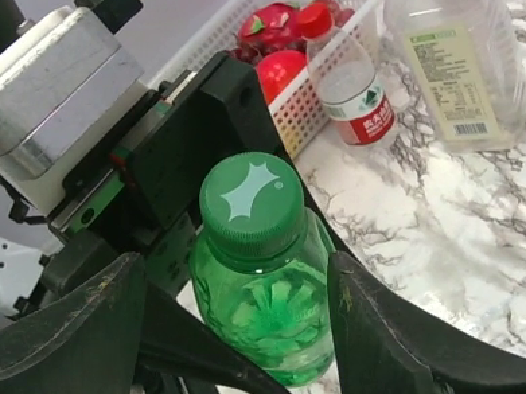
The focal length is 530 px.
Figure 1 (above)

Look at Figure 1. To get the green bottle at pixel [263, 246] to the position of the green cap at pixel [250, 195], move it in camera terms 0.3 cm to the left, 1.4 cm up and 0.1 cm forward.
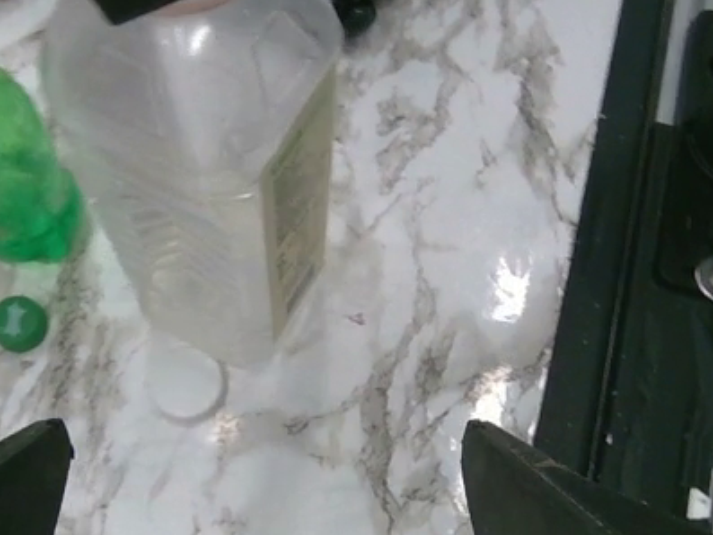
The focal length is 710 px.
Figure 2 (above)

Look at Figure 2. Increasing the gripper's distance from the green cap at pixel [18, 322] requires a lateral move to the right.
